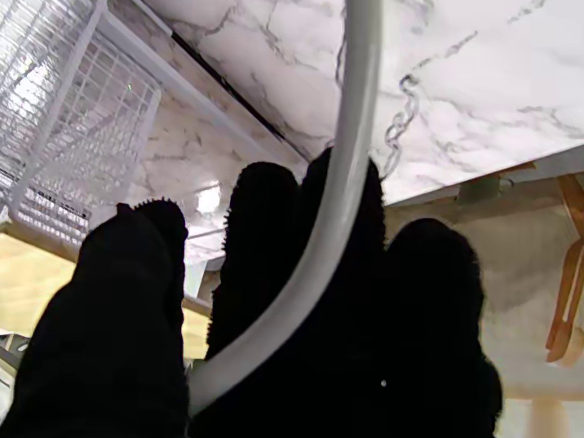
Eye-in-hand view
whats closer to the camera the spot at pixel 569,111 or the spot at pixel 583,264 The spot at pixel 569,111
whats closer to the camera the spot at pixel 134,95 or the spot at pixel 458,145 The spot at pixel 134,95
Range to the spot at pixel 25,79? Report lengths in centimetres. 36.4 centimeters
